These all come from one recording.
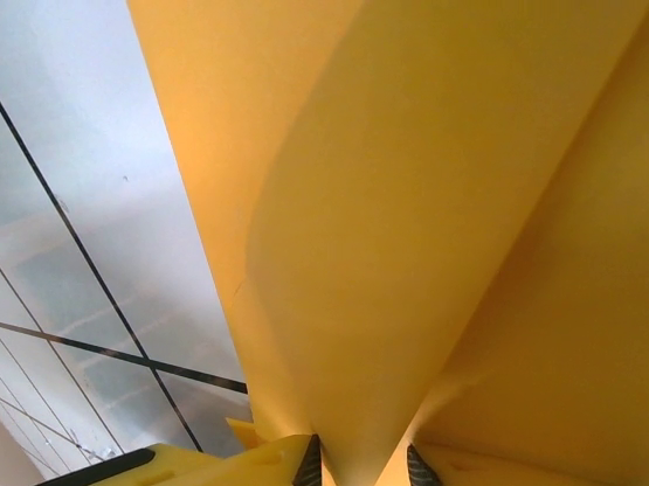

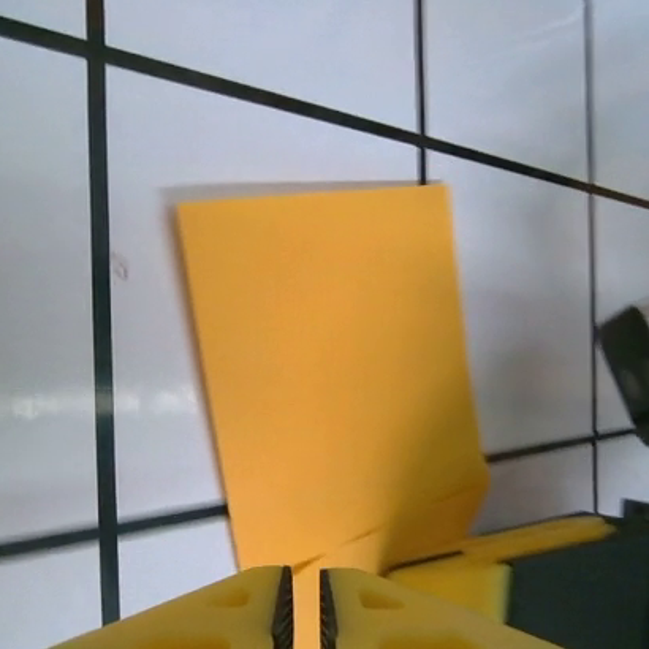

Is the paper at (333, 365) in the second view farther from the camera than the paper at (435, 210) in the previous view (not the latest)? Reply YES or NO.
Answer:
YES
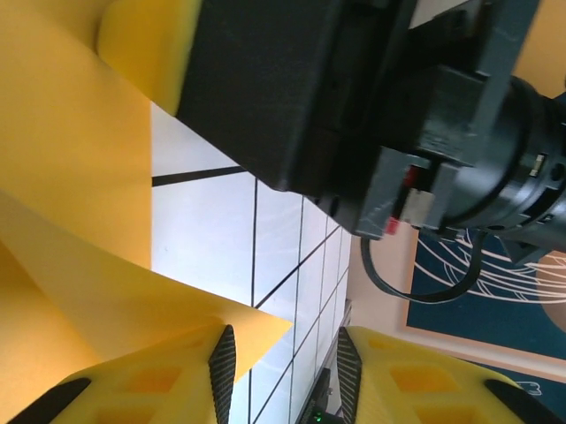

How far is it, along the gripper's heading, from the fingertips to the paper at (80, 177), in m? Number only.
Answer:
0.031
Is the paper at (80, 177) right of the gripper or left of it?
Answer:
left
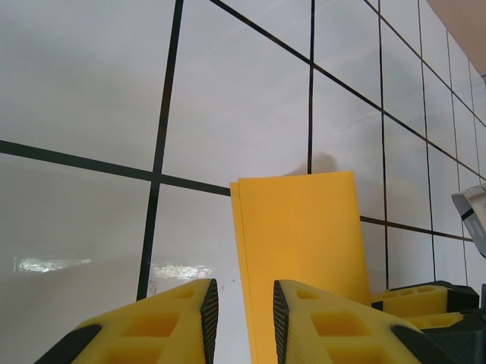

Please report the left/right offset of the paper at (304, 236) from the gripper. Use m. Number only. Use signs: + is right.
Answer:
0.035
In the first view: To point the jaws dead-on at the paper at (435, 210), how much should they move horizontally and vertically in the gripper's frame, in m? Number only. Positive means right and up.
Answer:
0.007, 0.054
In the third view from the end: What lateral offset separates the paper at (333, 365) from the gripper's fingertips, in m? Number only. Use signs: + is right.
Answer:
0.008
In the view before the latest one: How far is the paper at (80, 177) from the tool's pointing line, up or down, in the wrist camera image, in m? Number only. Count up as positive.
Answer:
0.035
